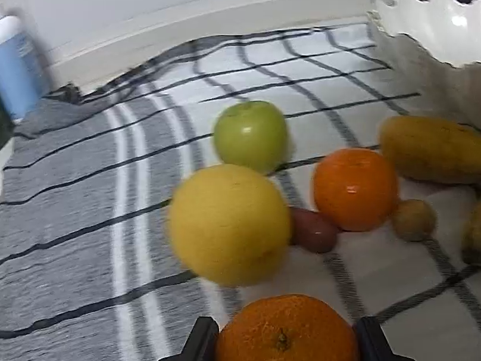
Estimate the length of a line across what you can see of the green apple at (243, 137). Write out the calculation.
Real span ≈ 4.4 cm
Edge pixels: (213, 137), (287, 137)
Apparent span = 287 - 213 = 74 px
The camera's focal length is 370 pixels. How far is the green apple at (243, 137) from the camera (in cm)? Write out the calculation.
Depth = focal length × real span / apparent span = 370 × 4.4 / 74 = 22.0 cm
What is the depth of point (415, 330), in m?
0.155
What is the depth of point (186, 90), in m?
0.333
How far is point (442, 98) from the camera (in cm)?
23.8
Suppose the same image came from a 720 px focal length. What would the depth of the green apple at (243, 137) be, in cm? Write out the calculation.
Depth = focal length × real span / apparent span = 720 × 4.4 / 74 = 42.8 cm
